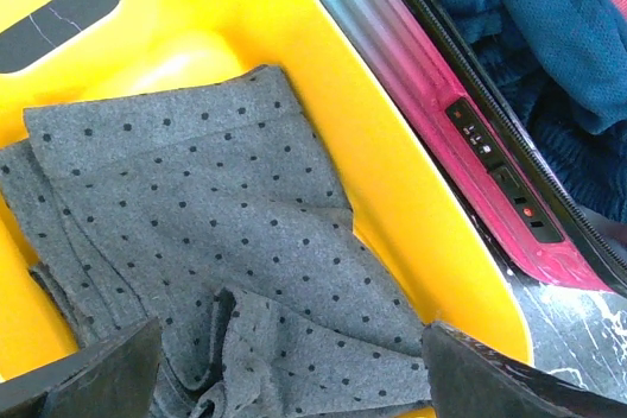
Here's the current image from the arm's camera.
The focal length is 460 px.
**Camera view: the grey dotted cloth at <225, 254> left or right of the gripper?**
Left

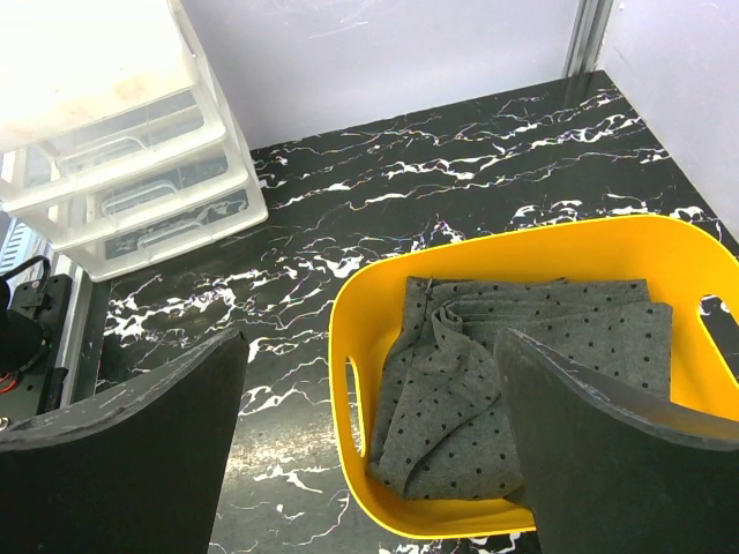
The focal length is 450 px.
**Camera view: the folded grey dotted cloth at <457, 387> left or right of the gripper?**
Right

